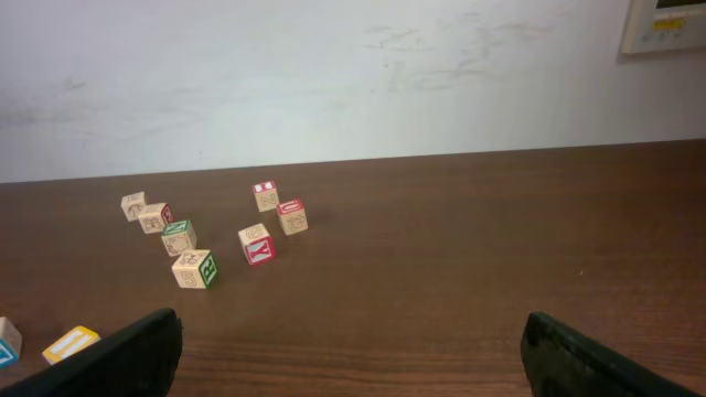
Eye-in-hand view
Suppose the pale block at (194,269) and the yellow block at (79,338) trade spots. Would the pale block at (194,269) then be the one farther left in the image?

yes

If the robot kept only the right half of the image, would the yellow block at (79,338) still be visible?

no

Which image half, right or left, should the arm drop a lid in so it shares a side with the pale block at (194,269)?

left

